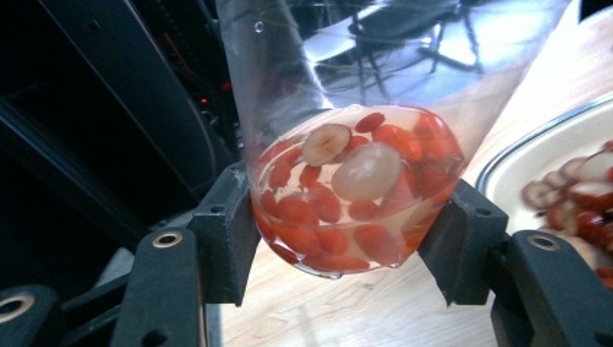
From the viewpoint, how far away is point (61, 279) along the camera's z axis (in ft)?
3.312

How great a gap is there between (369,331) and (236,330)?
0.125m

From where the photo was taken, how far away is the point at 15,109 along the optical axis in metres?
0.966

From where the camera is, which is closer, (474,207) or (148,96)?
(474,207)

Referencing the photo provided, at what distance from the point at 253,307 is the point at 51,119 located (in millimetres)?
1171

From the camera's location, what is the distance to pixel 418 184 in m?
0.071

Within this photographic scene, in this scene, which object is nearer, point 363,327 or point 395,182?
point 395,182

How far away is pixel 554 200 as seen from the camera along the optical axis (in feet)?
0.501

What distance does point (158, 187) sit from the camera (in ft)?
4.414

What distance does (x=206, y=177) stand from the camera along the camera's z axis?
55.45 inches

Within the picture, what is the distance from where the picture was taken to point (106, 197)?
1134mm

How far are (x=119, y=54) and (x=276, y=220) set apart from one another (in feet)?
4.474

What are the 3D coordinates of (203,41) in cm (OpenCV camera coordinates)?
(-59.3, -76.0, 178.8)

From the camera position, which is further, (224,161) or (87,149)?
(224,161)

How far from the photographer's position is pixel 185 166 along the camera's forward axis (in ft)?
4.475

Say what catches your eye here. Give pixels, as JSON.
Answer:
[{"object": "clear plastic cup", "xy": [354, 180]}]

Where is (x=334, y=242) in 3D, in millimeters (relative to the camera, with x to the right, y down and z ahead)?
(7, 17, 78)

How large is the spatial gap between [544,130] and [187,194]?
4.664ft
